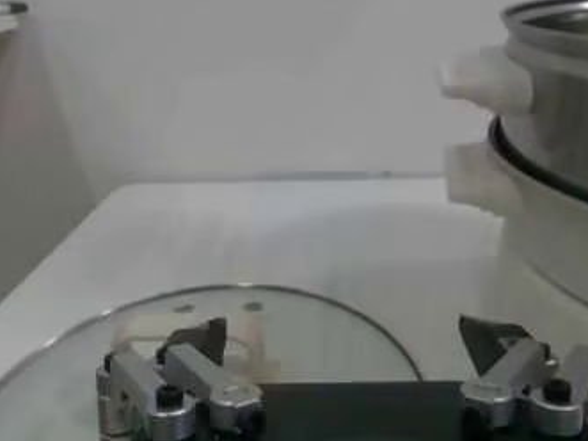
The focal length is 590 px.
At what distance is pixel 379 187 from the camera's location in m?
0.689

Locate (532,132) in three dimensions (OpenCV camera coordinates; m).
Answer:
(0.122, -0.045, 0.295)

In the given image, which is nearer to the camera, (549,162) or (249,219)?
(549,162)

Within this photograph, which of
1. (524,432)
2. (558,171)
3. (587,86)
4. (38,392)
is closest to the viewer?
(524,432)

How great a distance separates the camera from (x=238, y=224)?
623mm

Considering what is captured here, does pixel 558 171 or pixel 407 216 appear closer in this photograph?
pixel 558 171

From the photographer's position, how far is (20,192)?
78.3cm

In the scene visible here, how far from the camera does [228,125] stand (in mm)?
712

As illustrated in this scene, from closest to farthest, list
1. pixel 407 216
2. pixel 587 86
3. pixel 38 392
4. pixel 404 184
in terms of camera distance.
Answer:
pixel 587 86
pixel 38 392
pixel 407 216
pixel 404 184

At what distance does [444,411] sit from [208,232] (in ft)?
1.539

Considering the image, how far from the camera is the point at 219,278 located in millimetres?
524

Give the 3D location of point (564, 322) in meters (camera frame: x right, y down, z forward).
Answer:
(0.140, 0.053, 0.300)

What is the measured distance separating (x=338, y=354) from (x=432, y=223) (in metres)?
0.237

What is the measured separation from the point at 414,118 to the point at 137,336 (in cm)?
45.2

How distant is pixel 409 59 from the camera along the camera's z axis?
65.4cm

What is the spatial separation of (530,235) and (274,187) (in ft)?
1.400

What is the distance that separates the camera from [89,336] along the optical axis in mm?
452

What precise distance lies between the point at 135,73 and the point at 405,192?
0.348m

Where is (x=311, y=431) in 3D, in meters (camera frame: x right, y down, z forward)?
(0.005, 0.054, 0.154)

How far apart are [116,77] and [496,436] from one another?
0.650 metres

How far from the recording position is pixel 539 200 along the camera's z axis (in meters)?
0.292

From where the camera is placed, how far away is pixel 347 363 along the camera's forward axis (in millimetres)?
398

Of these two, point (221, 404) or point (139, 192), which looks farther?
point (139, 192)
